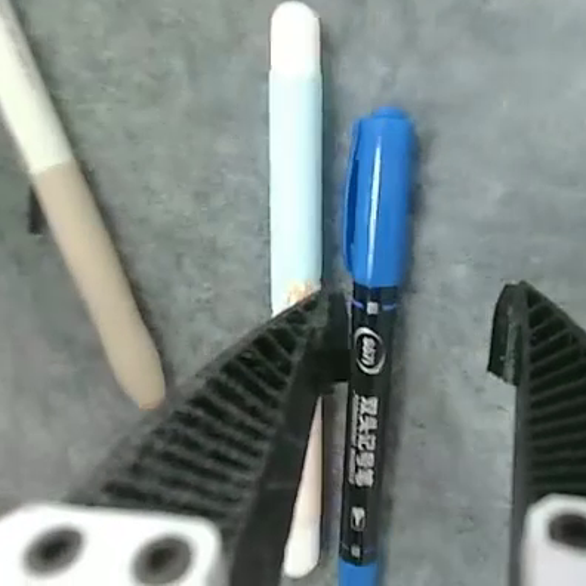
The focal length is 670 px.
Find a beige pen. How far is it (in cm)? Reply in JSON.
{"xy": [48, 187], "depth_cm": 15.9}
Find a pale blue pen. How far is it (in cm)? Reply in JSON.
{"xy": [296, 141], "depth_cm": 15.3}
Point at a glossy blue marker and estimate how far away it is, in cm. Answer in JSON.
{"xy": [373, 209], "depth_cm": 15.3}
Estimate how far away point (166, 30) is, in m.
0.162
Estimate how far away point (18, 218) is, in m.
0.174
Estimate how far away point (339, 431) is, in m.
0.177
